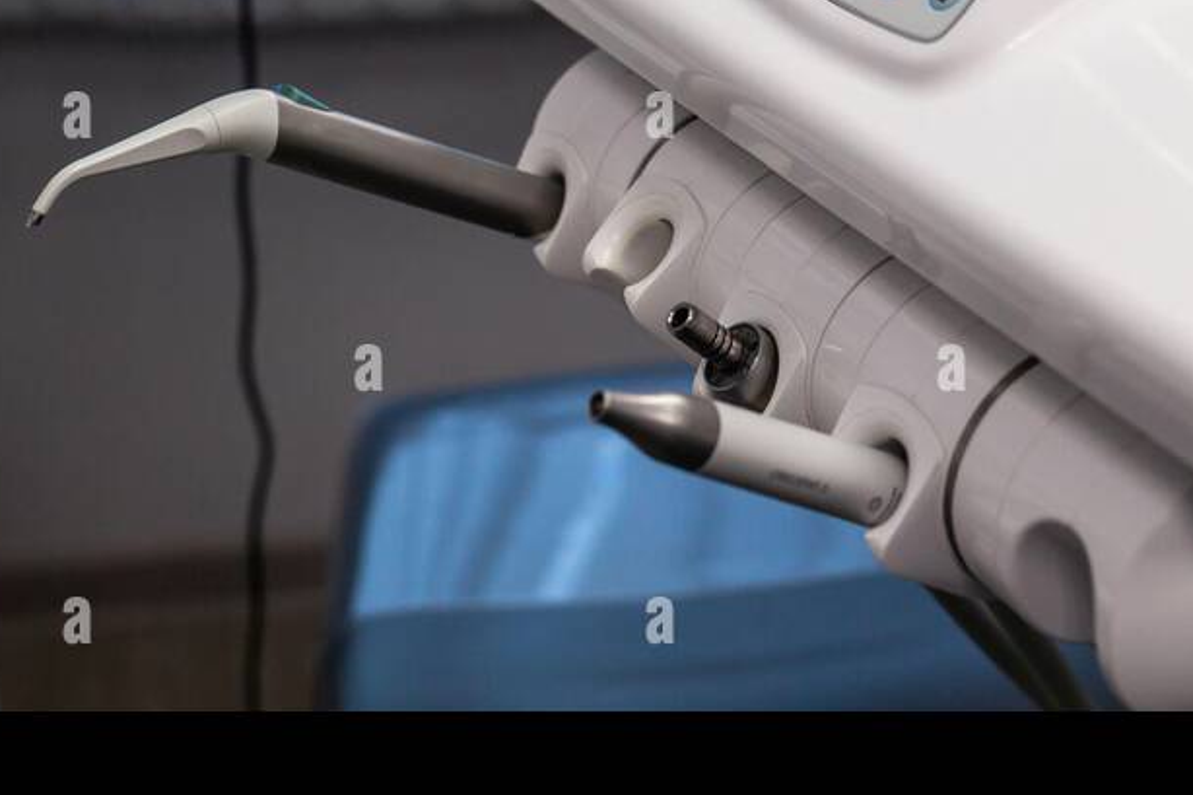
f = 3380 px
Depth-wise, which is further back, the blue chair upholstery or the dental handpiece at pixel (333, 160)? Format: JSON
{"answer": "blue chair upholstery"}

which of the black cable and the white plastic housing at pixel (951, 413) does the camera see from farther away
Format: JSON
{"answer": "black cable"}

